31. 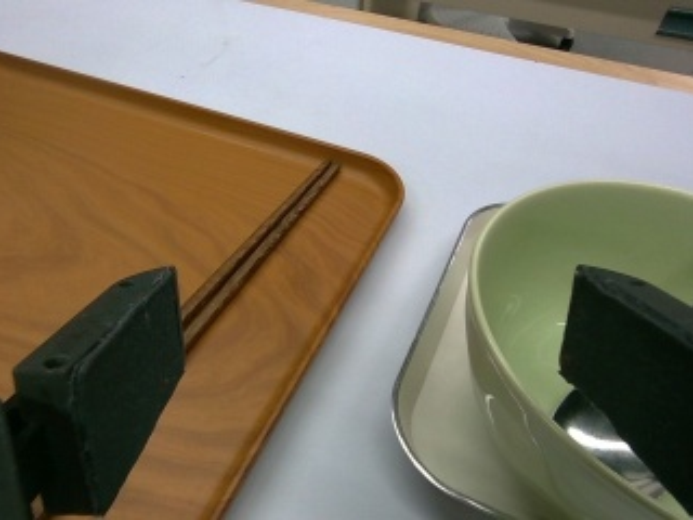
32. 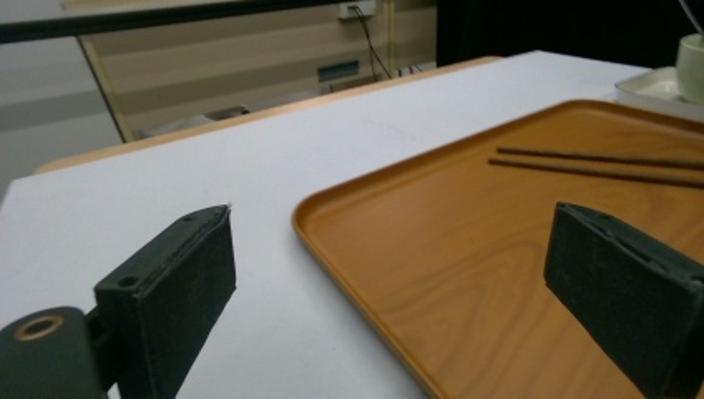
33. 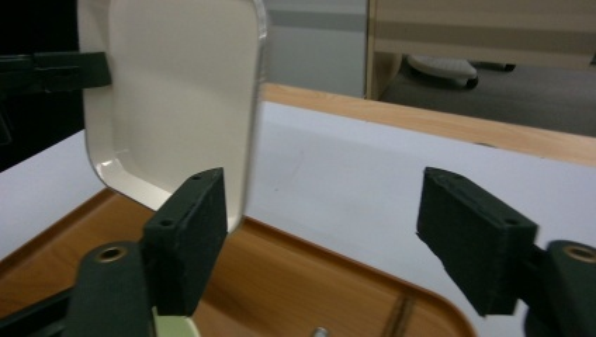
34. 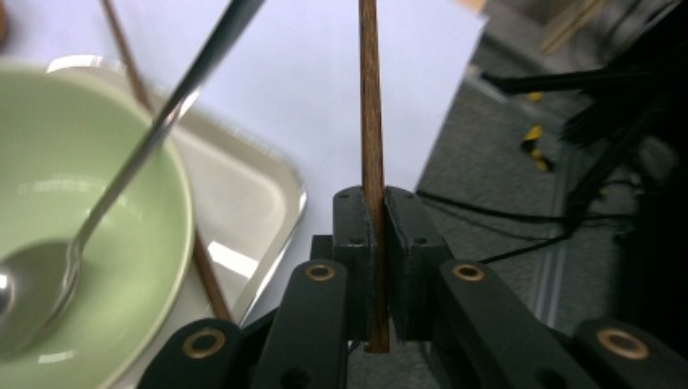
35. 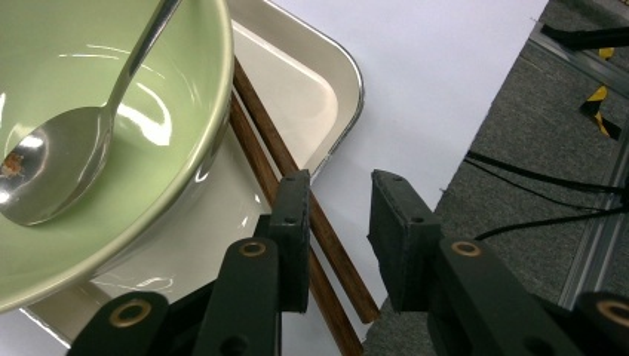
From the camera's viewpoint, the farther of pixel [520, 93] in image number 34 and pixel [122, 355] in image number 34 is pixel [520, 93] in image number 34.
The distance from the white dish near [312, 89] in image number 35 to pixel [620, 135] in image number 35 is 46 in.
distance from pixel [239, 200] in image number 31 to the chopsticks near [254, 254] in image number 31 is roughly 2 in
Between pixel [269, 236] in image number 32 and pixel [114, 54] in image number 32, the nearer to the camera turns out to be pixel [269, 236] in image number 32.
